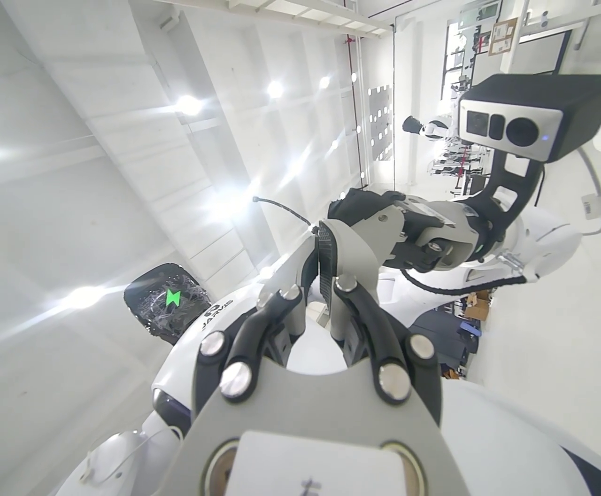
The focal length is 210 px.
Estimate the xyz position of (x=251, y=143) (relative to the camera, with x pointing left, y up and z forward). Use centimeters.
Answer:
(150.7, 200.1, 467.5)

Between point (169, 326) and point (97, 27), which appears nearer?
point (169, 326)

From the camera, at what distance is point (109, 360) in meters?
3.480

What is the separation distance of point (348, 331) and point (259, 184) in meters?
5.314

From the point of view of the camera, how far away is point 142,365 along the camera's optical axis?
3831mm

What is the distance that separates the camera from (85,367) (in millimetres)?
3285

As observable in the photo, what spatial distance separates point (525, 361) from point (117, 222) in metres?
5.766

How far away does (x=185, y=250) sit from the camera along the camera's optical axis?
14.133ft

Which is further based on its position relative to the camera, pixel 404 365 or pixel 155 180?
pixel 155 180

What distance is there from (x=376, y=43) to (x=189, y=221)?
6486 millimetres

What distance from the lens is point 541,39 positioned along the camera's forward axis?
2.245m

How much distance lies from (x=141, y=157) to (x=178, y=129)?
780 millimetres

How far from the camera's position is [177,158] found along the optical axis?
3820 millimetres

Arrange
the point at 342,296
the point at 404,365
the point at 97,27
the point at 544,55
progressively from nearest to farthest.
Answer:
the point at 404,365, the point at 342,296, the point at 544,55, the point at 97,27

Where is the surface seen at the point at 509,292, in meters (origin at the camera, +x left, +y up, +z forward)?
(-2.674, -0.850, 2.935)

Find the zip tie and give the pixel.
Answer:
(282, 207)

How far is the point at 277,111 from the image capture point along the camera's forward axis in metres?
4.873

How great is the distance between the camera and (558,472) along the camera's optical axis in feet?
0.662
